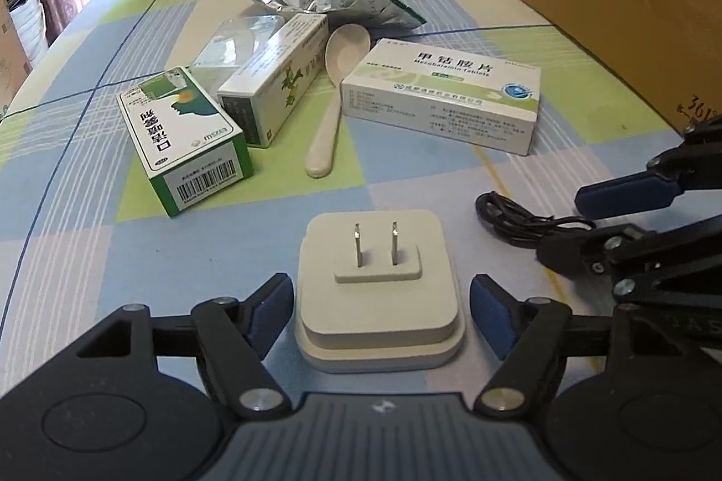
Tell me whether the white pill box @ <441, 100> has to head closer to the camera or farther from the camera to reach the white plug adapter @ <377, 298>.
Closer
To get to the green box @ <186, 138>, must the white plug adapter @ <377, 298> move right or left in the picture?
Left
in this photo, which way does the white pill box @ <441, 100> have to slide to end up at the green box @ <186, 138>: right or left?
Left
